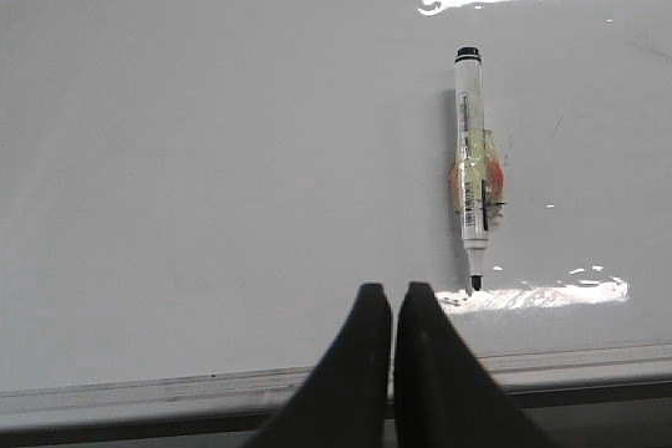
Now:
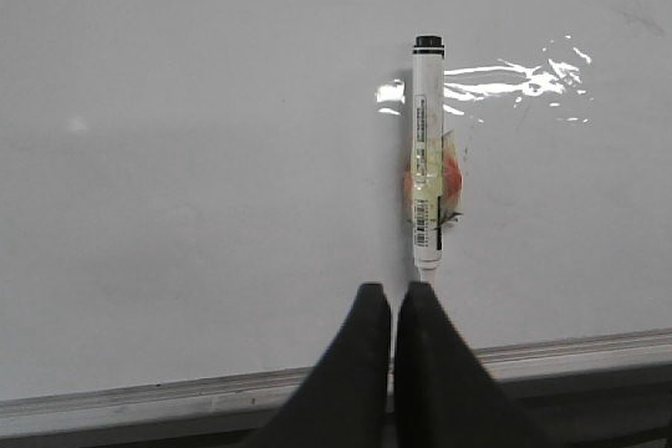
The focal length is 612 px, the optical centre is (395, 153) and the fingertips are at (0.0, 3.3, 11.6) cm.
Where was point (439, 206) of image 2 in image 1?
[484, 189]
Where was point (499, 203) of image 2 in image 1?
[541, 203]
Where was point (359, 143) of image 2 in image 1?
[409, 150]
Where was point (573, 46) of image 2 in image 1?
[596, 71]
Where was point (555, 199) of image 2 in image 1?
[595, 200]
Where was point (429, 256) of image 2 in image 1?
[477, 235]
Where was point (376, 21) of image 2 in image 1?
[422, 53]
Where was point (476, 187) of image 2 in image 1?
[517, 189]
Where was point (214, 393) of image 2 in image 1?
[267, 386]
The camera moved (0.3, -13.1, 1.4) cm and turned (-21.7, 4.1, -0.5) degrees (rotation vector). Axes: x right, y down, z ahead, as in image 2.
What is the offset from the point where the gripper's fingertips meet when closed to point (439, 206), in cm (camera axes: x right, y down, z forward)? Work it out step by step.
Same point in image 1: (484, 189)
Lens distortion: small
Corrected for the turn = (484, 189) rotated by (21.7, -4.1, 0.5) degrees = (443, -49)
Shift in y = -49 − 206 = -255 px
Pixels from centre = -49 − 153 = -202 px
Depth = (focal length × move down − pixels from centre × move ahead) / shift = (612 × (-13.1) − (-202) × 1.4) / (-255) = (-8017.2 − (-282.8)) / (-255) = -7734.4 / (-255) = 30.3 cm
Right of the camera = (x − centre x) × depth / focal length = (439 − 395) × 30.3 / 612 = 2.2 cm
Down from the camera = (y − centre y) × depth / focal length = (206 − 153) × 30.3 / 612 = 2.6 cm
From the fingertips = (right, down, depth) − fingertips = (2.2, 2.6, 30.3) − (0.0, 3.3, 11.6) = (2.2, -0.7, 18.7) cm
Would closing now pinch that exact spot? no
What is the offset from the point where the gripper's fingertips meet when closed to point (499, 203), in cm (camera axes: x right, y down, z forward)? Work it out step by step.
Same point in image 1: (541, 203)
Lens distortion: small
Corrected for the turn = (541, 203) rotated by (21.7, -4.1, 0.5) degrees = (501, -32)
Shift in y = -32 − 203 = -235 px
Pixels from centre = -32 − 153 = -185 px
Depth = (focal length × move down − pixels from centre × move ahead) / shift = (612 × (-13.1) − (-185) × 1.4) / (-235) = (-8017.2 − (-259)) / (-235) = -7758.2 / (-235) = 33.0 cm
Right of the camera = (x − centre x) × depth / focal length = (499 − 395) × 33.0 / 612 = 5.6 cm
Down from the camera = (y − centre y) × depth / focal length = (203 − 153) × 33.0 / 612 = 2.7 cm
From the fingertips = (right, down, depth) − fingertips = (5.6, 2.7, 33.0) − (0.0, 3.3, 11.6) = (5.6, -0.6, 21.4) cm
Would closing now pinch that exact spot? no
